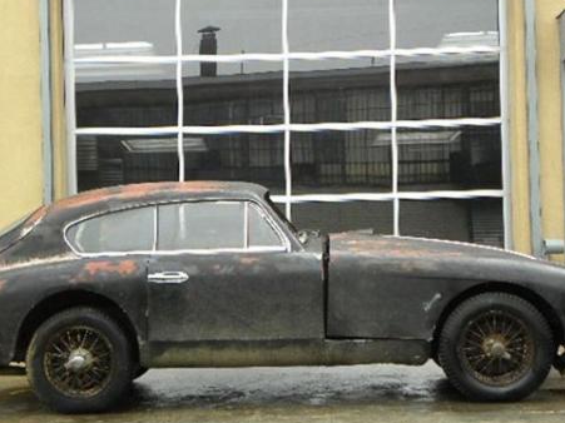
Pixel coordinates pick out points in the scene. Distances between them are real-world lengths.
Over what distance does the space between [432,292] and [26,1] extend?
534 centimetres

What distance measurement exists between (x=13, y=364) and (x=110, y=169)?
320 cm

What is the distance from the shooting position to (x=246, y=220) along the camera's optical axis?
6.79 m

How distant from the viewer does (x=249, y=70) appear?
31.7 ft

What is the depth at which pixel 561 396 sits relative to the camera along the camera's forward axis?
7072 millimetres

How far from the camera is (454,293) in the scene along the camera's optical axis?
657 centimetres

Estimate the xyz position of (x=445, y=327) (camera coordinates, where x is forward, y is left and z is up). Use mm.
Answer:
(6579, -1155, -822)

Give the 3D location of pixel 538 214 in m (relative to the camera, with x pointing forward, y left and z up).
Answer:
(9.27, -2.55, -0.03)

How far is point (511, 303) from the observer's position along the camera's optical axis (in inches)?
258

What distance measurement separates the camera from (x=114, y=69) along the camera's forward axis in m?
9.65

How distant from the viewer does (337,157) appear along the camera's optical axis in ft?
31.5

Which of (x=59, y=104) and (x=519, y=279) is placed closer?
(x=519, y=279)

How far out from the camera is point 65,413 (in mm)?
6647

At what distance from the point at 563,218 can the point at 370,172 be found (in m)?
1.98

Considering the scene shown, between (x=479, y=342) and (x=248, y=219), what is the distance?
1.87m

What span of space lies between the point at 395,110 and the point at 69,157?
3.43m

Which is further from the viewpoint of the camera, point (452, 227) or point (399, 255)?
point (452, 227)

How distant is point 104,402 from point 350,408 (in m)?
1.78

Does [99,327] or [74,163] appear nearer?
[99,327]

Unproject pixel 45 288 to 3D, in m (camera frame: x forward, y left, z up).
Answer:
(6.54, 1.69, -0.55)

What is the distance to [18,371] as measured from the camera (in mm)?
6847
